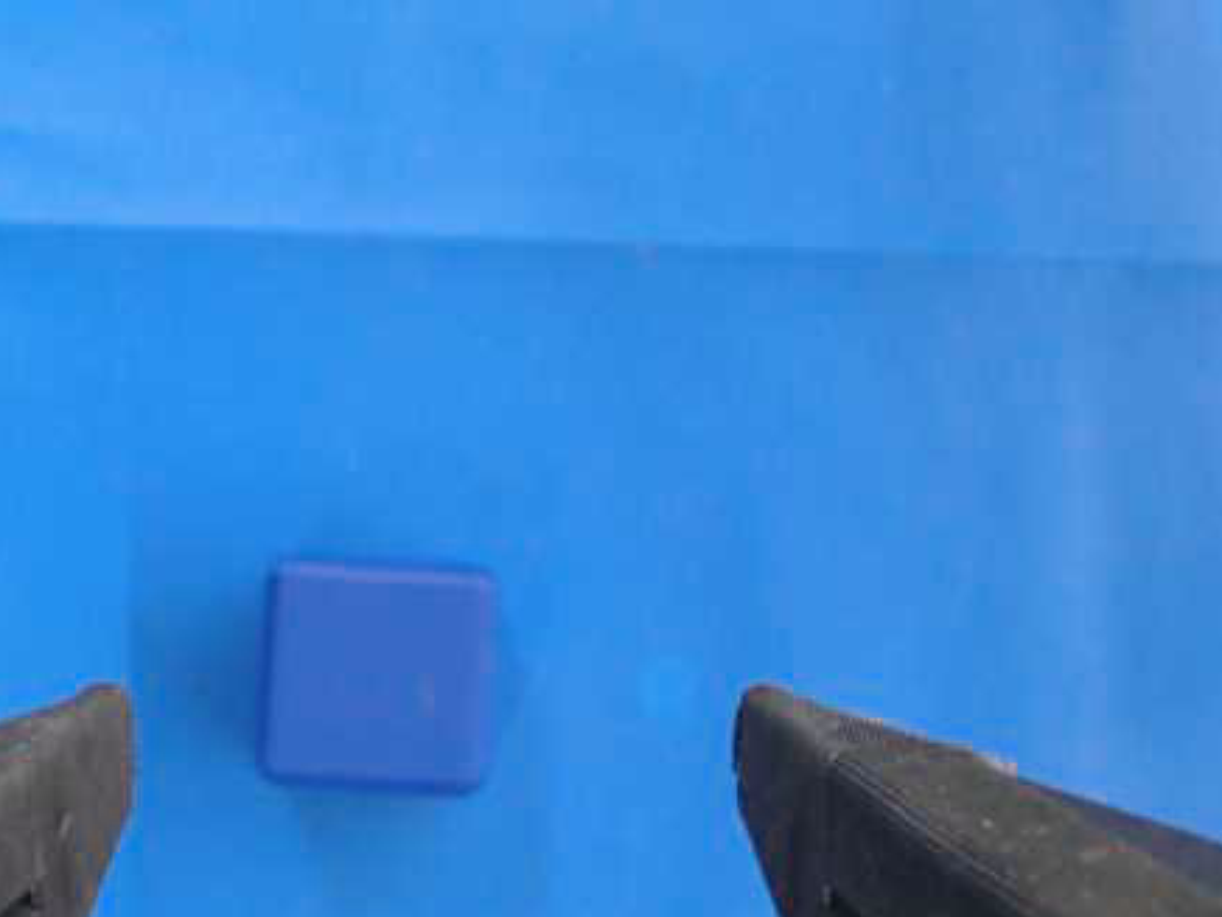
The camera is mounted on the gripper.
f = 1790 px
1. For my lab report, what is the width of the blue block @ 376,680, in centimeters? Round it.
4 cm wide.
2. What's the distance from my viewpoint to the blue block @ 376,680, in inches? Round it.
About 12 in.
